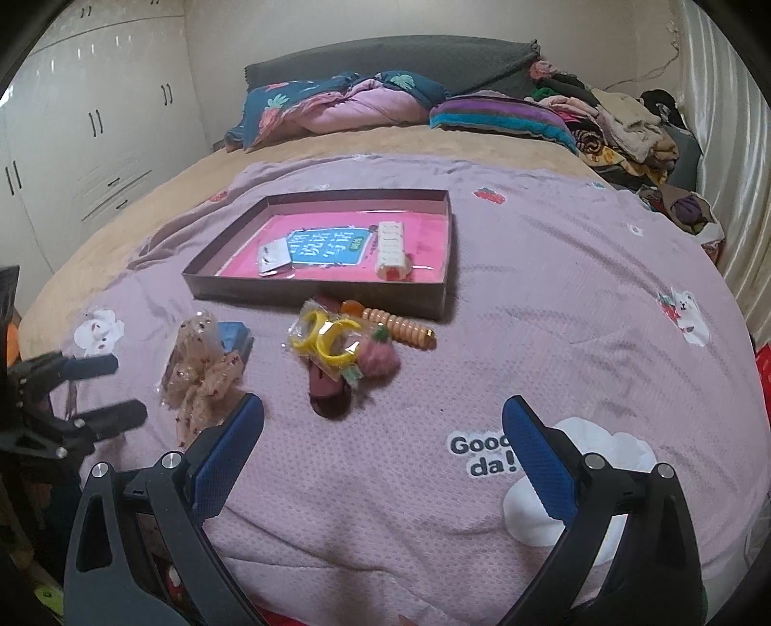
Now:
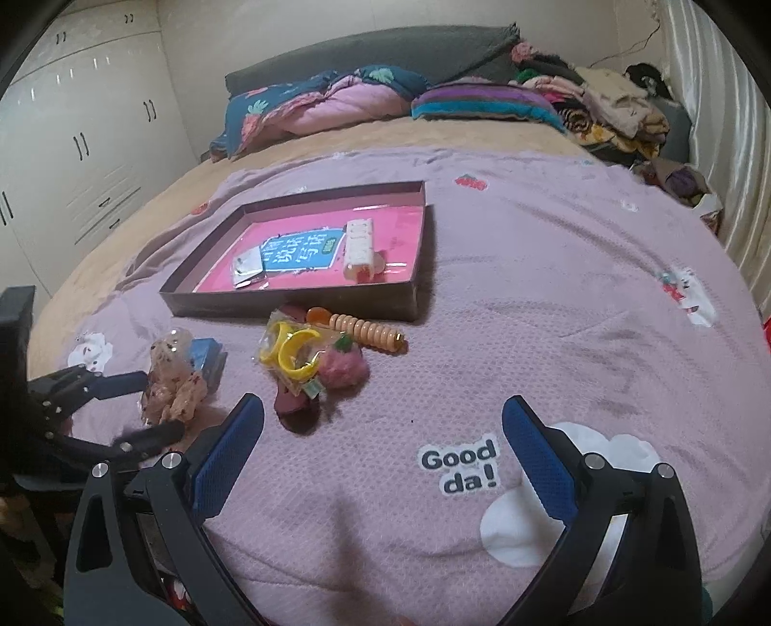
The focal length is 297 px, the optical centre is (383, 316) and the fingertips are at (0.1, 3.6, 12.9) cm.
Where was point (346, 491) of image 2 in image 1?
[380, 473]
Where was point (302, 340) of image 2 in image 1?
[339, 329]
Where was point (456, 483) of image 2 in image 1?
[481, 467]
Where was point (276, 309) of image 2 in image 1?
[310, 299]
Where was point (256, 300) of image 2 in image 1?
[287, 289]
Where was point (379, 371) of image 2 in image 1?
[409, 363]
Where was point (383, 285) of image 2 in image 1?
[414, 285]
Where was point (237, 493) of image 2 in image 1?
[266, 476]
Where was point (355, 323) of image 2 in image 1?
[388, 318]
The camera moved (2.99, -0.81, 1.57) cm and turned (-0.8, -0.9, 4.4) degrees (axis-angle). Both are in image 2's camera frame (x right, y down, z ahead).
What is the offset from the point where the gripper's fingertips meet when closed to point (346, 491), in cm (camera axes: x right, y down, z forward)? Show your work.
Match in image 1: (380, 473)
Lens distortion: too large to triangulate
Depth by eye ~ 15.3 cm
Right of the camera ~ -2.2 cm
Down from the camera ~ 10.5 cm
From the fingertips = (right, down, depth) - fingertips = (-2.2, 10.5, 15.3) - (0.1, 3.6, 12.9) = (-2.3, 6.9, 2.4) cm
Between the fingers? no
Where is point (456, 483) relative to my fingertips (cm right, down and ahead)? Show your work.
Match in image 1: (481, 467)
Lens distortion: too large to triangulate
Depth by eye ~ 14.7 cm
Right of the camera ~ 4.2 cm
Down from the camera ~ 9.6 cm
From the fingertips = (right, down, depth) - fingertips = (4.2, 9.6, 14.7) - (0.1, 3.6, 12.9) = (4.1, 6.0, 1.8) cm
Between the fingers? no
